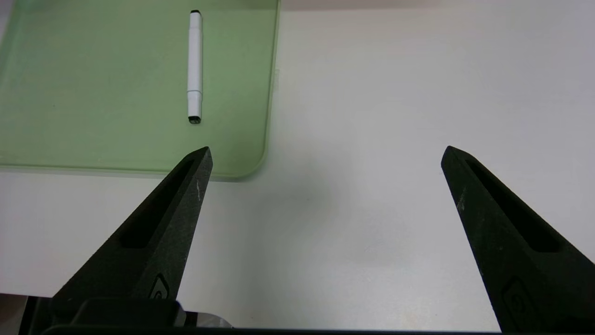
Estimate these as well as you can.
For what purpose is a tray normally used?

Holding or carrying items

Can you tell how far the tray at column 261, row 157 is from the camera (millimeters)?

Its depth is about 347 mm.

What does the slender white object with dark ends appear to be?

It appears to be a marker pen.

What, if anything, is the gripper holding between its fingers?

The gripper is not holding anything.

